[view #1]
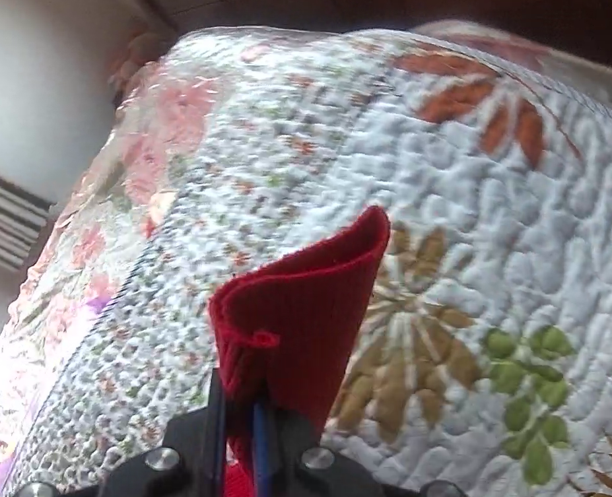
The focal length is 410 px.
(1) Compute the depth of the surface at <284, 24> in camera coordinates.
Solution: It's about 80.4 cm away.
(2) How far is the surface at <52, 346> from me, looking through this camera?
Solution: Estimated at 95.6 cm.
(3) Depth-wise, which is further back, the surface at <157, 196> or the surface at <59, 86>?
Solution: The surface at <59, 86> is the farther one.
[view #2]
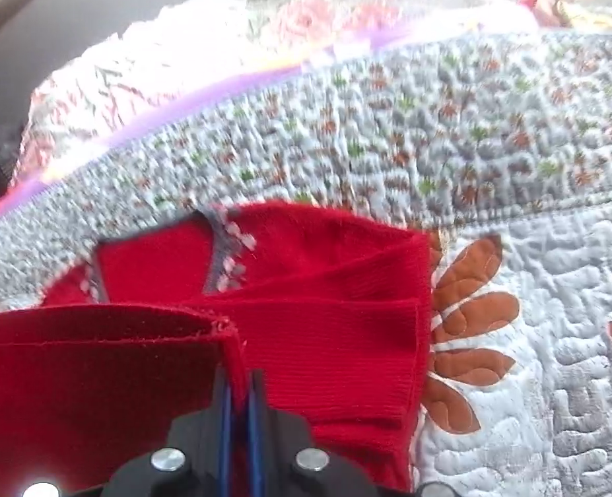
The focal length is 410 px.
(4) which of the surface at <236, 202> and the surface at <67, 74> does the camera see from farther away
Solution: The surface at <67, 74>, it's more distant.
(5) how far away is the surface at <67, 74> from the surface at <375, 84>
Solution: I'd say 133.0 cm.
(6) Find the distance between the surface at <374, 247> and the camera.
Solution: 28.1 cm, roughly.
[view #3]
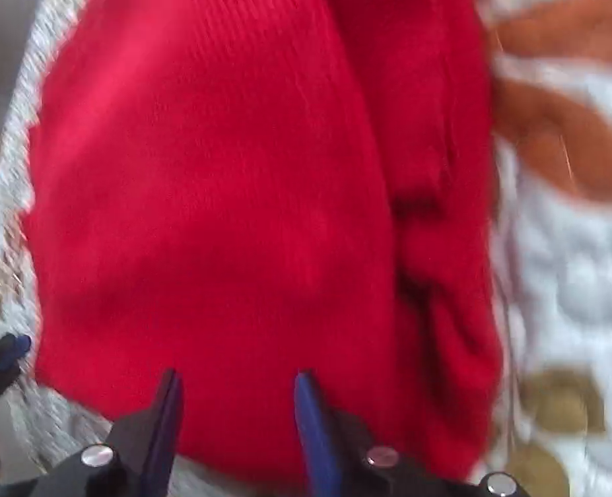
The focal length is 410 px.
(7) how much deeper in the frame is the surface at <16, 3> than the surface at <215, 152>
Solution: The surface at <16, 3> is 129.0 cm farther back.
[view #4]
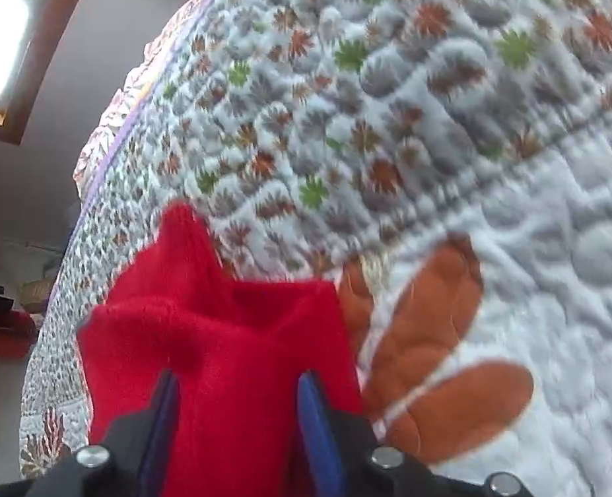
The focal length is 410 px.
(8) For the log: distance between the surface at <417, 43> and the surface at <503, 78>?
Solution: 3.0 cm
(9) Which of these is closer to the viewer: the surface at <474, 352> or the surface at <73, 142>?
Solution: The surface at <474, 352> is closest.
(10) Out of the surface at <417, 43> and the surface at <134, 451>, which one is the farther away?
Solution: That would be the surface at <417, 43>.
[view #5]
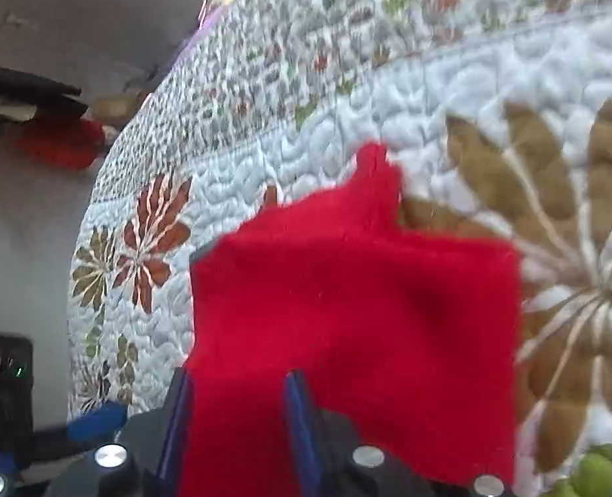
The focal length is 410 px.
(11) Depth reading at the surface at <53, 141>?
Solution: It's about 170.4 cm away.
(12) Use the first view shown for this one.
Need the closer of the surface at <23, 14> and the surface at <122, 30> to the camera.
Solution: The surface at <23, 14> is closer.
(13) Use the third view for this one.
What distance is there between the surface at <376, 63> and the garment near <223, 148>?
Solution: Roughly 5.9 cm in a straight line.
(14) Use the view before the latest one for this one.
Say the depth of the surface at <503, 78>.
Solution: 10.4 cm, roughly.
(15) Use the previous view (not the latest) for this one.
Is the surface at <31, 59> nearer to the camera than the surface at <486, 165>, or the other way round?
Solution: The surface at <486, 165> is closest.
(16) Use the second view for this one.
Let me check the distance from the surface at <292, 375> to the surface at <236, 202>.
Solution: Around 15.1 cm.
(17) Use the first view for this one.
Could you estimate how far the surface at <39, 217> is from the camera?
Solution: 144.2 cm, roughly.
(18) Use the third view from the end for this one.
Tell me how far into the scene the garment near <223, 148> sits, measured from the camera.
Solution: Roughly 13.4 cm from the viewpoint.
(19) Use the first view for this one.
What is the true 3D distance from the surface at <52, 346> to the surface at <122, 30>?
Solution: Just about 137.7 cm.
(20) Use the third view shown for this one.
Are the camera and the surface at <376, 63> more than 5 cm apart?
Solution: Yes
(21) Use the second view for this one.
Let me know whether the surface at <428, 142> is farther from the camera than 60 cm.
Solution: No
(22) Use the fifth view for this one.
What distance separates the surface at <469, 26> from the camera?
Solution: It's roughly 14.6 cm from the lens.
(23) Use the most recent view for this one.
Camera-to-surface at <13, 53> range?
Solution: Approximately 161.5 cm.
